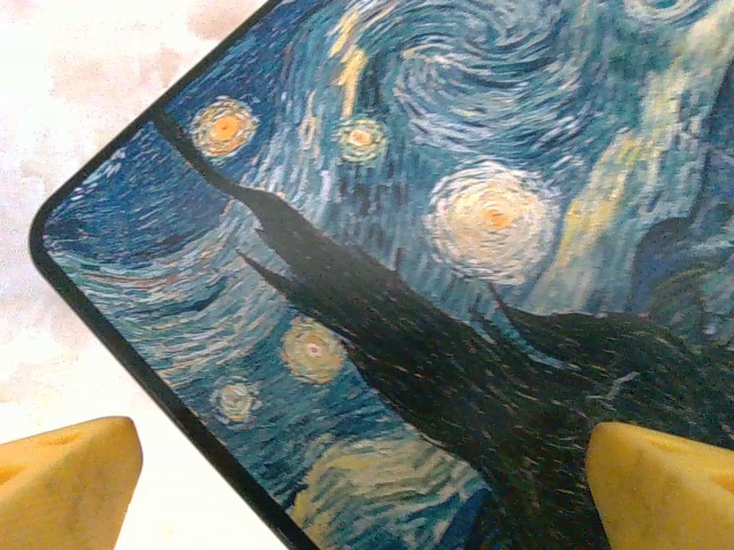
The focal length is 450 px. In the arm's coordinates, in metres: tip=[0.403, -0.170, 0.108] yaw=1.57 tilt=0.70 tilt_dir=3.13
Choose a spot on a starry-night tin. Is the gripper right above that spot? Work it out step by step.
Starry-night tin: at (459, 288)
Spot straight below the gripper: (362, 439)
Gap right in the picture ≈ 0.022 m
Gap up in the picture ≈ 0.034 m
Picture right, in the arm's axes = (cos(yaw), sin(yaw)) = (cos(1.57), sin(1.57)) = (0.001, 1.000)
Picture up, in the arm's axes = (-sin(yaw), cos(yaw)) = (-1.000, 0.001)
Move = gap right × picture right + gap up × picture up = 0.022 × (0.001, 1.000) + 0.034 × (-1.000, 0.001) = (-0.034, 0.022) m
Goal = tip + move = (0.403, -0.170) + (-0.034, 0.022) = (0.369, -0.148) m
Distance to move = √((-0.034)² + 0.022²) = 0.040 m
Lined up (within 0.02 m)? 0.040 ≥ 0.02, so no
